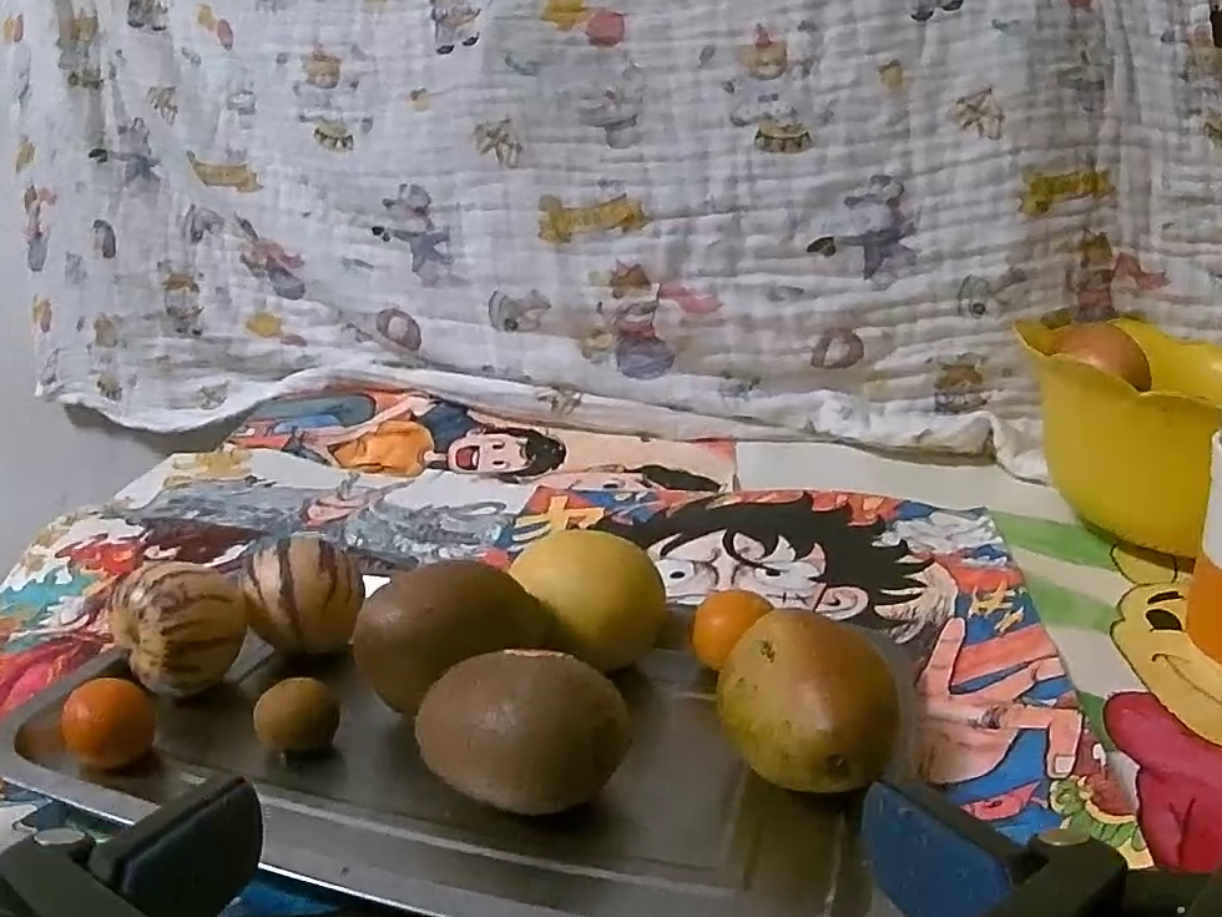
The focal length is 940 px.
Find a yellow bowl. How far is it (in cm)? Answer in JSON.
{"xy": [1139, 460], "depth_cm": 39.8}
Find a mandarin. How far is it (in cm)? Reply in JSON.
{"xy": [106, 722], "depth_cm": 28.6}
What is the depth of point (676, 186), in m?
0.56
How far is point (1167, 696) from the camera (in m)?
0.31
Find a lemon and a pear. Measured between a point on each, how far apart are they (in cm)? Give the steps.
Lemon: at (592, 598), depth ≈ 34.3 cm
Pear: at (808, 716), depth ≈ 25.3 cm
Offset in the image plane ≈ 6.5 cm
Depth offset = 34.3 - 25.3 = 9.0 cm
Distance = sqrt(offset in the image plane^2 + depth offset^2) = sqrt(6.5^2 + 9.0^2) = 11.1 cm
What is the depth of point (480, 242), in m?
0.61
